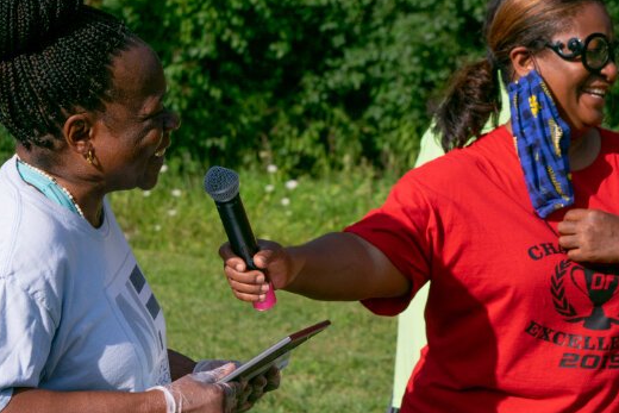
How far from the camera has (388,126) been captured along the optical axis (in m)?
25.3

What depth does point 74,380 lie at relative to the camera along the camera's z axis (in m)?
4.67

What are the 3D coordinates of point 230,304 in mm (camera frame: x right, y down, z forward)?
(-607, 748, 17754)

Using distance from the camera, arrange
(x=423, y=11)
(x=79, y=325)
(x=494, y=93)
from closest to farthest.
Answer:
(x=79, y=325), (x=494, y=93), (x=423, y=11)

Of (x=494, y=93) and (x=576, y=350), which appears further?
(x=494, y=93)

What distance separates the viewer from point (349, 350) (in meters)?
15.8

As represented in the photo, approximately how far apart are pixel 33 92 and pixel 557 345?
4.83ft

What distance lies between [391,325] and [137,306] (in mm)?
12254

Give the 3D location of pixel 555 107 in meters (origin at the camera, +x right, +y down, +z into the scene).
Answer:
(0.62, -0.25, 5.82)

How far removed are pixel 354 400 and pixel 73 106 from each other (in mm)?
8909

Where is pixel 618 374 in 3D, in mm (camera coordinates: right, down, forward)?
(744, 404, 5571)

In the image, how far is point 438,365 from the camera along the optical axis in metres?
5.78

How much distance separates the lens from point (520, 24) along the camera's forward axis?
603 centimetres

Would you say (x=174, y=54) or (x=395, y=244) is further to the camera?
(x=174, y=54)

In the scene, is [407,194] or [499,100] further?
[499,100]

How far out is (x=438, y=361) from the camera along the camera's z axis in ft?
19.0

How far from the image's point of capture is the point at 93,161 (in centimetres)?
500

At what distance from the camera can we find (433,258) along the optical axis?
5.66 metres

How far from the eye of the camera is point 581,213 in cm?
554

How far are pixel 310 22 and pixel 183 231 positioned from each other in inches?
203

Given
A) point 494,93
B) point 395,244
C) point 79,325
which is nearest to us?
point 79,325

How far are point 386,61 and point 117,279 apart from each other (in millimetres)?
19448

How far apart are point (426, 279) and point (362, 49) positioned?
1916 cm
